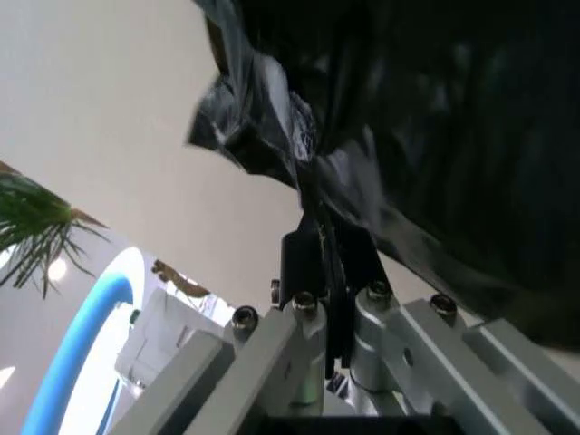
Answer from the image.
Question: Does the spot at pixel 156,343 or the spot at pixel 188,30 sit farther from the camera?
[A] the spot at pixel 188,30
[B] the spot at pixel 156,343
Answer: [B]

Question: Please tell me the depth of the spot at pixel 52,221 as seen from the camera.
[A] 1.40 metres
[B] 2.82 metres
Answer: [A]

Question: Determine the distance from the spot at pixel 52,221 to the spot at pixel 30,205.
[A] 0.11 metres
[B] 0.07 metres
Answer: [A]

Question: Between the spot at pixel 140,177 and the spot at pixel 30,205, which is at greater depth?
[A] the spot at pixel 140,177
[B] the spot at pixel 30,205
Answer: [B]

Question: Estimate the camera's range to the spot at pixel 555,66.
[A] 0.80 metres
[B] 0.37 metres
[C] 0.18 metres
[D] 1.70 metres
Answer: [C]

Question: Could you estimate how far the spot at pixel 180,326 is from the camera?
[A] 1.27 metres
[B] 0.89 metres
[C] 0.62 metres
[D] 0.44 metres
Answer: [A]

